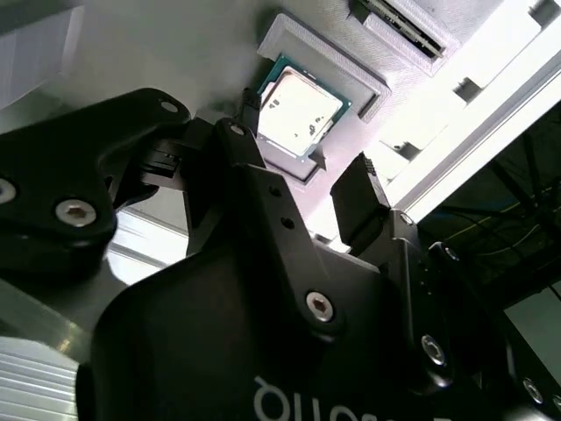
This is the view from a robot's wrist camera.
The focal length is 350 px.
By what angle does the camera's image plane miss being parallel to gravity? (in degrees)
48°

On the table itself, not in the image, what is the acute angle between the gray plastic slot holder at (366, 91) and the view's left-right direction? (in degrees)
32°

